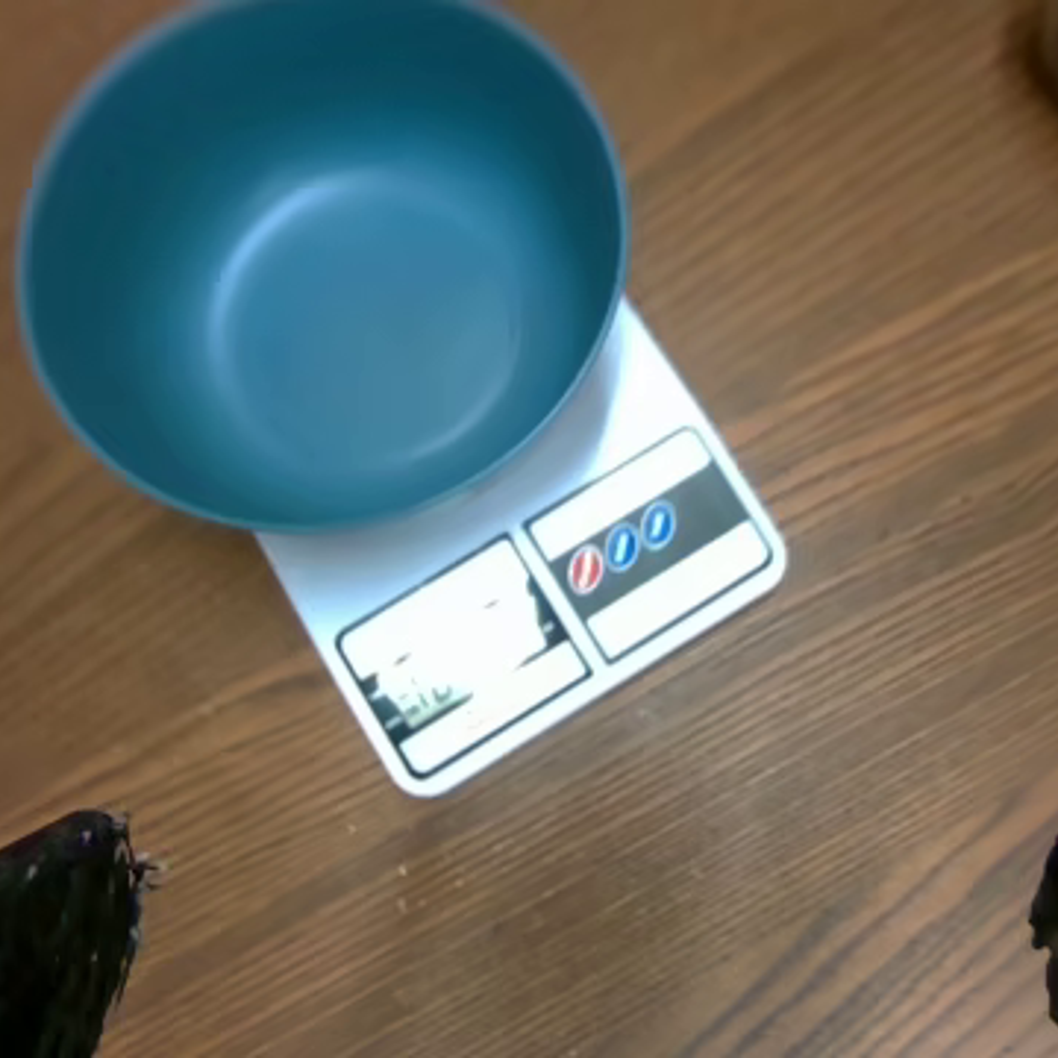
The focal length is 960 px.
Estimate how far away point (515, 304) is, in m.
0.33
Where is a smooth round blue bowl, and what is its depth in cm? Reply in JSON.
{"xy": [318, 274], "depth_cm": 32.9}
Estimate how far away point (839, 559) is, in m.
0.34
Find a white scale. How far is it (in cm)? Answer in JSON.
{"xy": [489, 606], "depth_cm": 31.9}
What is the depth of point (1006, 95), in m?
0.38
